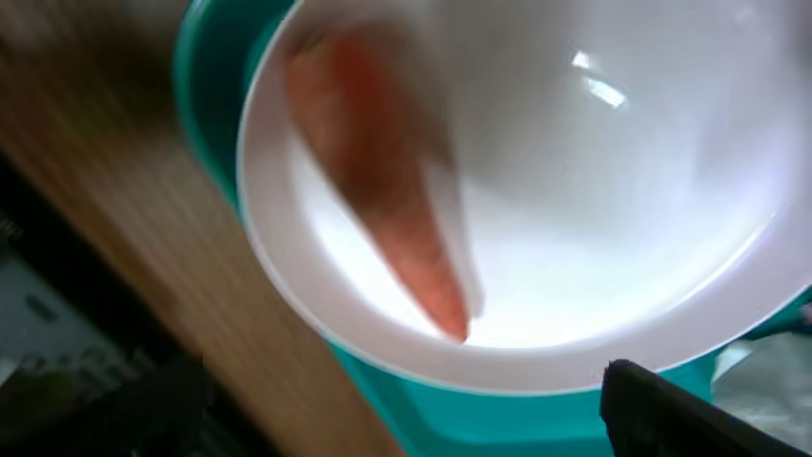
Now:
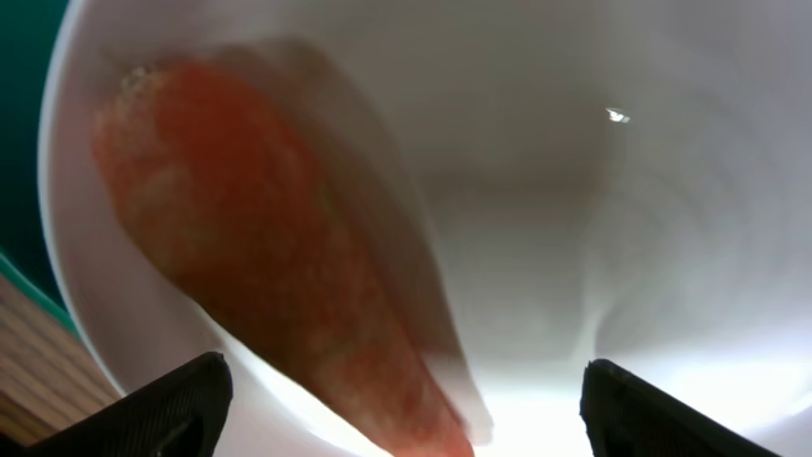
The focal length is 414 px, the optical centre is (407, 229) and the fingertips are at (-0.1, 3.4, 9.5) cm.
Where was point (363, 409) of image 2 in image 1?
[404, 255]
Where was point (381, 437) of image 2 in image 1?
[412, 280]
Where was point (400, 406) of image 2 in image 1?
[426, 258]
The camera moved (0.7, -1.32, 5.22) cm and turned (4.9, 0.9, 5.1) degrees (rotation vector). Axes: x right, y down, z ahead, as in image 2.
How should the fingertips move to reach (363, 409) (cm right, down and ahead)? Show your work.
Same point in image 1: (404, 255)
Lens distortion: small
With the camera's turn undone = (404, 255) rotated by (-4.9, -0.9, -5.1) degrees = (401, 291)
Disparity in y = 291 - 409 = -118 px
Pixels from centre = 291 - 229 = 62 px
Depth = (focal length * move down - pixels from centre * move ahead) / disparity = (414 * (-1.32) - 62 * 5.22) / (-118) = (-546.48 - 323.64) / (-118) = -870.12 / (-118) = 7.4 cm
Right of the camera = (x - centre x) * depth / focal length = (363 - 407) * 7.4 / 414 = -0.8 cm
Down from the camera = (y - centre y) * depth / focal length = (409 - 229) * 7.4 / 414 = 3.2 cm
From the fingertips = (right, down, depth) - fingertips = (-0.8, 3.2, 7.4) - (-0.1, 3.4, 9.5) = (-0.7, -0.2, -2.1) cm
If I closed now, would that point be between the fingertips? maybe
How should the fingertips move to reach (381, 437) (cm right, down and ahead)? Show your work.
Same point in image 1: (412, 280)
Lens distortion: small
With the camera's turn undone = (412, 280) rotated by (-4.9, -0.9, -5.1) degrees = (412, 316)
Disparity in y = 316 - 437 = -121 px
Pixels from centre = 316 - 229 = 87 px
Depth = (focal length * move down - pixels from centre * move ahead) / disparity = (414 * (-1.32) - 87 * 5.22) / (-121) = (-546.48 - 454.14) / (-121) = -1000.62 / (-121) = 8.3 cm
Right of the camera = (x - centre x) * depth / focal length = (381 - 407) * 8.3 / 414 = -0.5 cm
Down from the camera = (y - centre y) * depth / focal length = (437 - 229) * 8.3 / 414 = 4.2 cm
From the fingertips = (right, down, depth) - fingertips = (-0.5, 4.2, 8.3) - (-0.1, 3.4, 9.5) = (-0.4, 0.8, -1.2) cm
If I closed now, would that point be between the fingertips? yes
